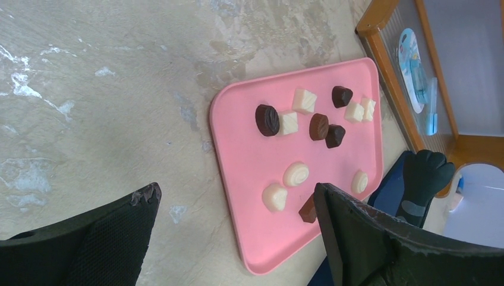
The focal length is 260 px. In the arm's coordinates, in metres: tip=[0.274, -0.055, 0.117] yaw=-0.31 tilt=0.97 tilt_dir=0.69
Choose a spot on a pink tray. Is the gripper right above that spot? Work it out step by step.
Pink tray: pixel (256, 156)
Going straight down, the gripper lands at: (174, 167)
Gap right in the picture ≈ 0.092 m
Gap up in the picture ≈ 0.004 m
Picture right, in the arm's axes = (cos(yaw), sin(yaw)) = (cos(-0.31), sin(-0.31)) = (0.952, -0.305)
Picture up, in the arm's axes = (-sin(yaw), cos(yaw)) = (0.305, 0.952)
Move = gap right × picture right + gap up × picture up = 0.092 × (0.952, -0.305) + 0.004 × (0.305, 0.952) = (0.089, -0.024) m
New position = tip + move = (0.274, -0.055) + (0.089, -0.024) = (0.363, -0.079) m
Length of the move = √(0.089² + (-0.024)²) = 0.092 m
Lined up (within 0.02 m)? 0.092 ≥ 0.02, so no
